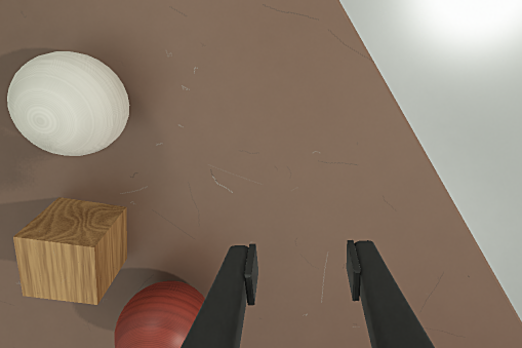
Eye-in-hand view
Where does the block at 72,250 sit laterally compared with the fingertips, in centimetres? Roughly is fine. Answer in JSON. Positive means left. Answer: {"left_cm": 14}
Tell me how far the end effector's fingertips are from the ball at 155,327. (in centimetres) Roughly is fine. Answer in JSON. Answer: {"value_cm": 18}
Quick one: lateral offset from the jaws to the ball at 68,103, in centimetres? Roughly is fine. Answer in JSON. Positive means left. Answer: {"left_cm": 11}
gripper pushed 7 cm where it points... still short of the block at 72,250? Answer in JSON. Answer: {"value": true}
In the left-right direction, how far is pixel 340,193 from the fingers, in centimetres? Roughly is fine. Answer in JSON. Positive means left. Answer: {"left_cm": -3}
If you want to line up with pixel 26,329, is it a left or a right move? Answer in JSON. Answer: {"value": "left"}
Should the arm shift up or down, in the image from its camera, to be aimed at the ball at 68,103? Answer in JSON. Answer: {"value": "up"}
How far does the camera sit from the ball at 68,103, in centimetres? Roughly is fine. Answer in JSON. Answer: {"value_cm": 18}
